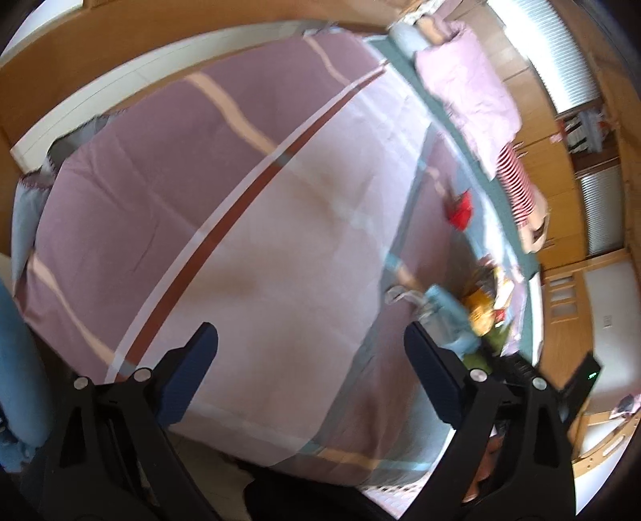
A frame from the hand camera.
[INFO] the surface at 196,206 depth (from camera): 156 millimeters
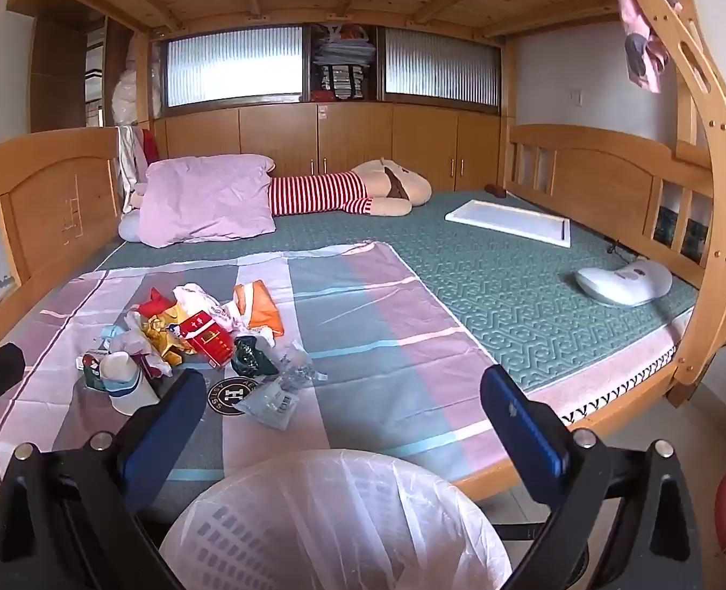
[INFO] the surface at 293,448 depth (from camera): 367 millimeters
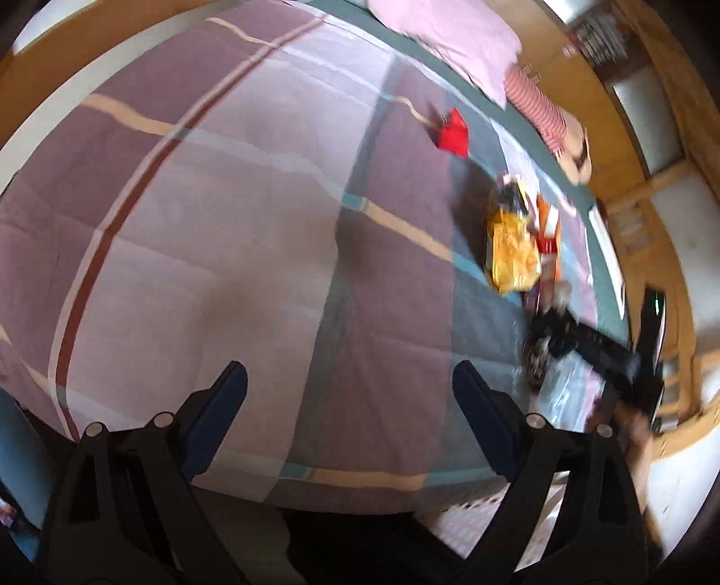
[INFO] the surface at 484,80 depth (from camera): 525 millimeters
